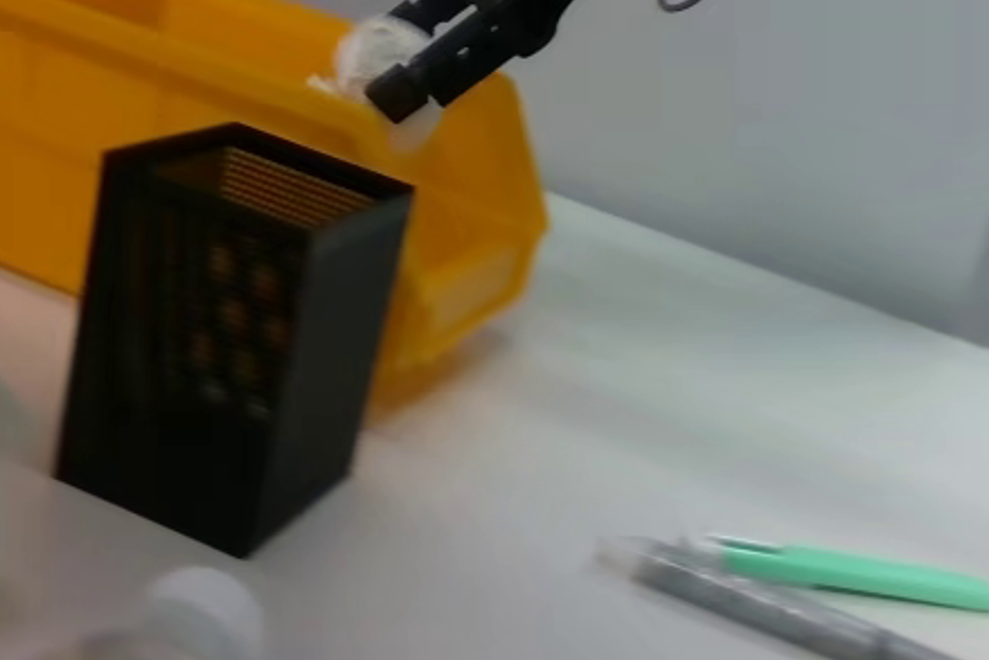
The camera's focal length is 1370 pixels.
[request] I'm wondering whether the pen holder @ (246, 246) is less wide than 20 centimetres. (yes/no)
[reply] Yes
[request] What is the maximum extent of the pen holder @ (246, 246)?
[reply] 13.3 centimetres
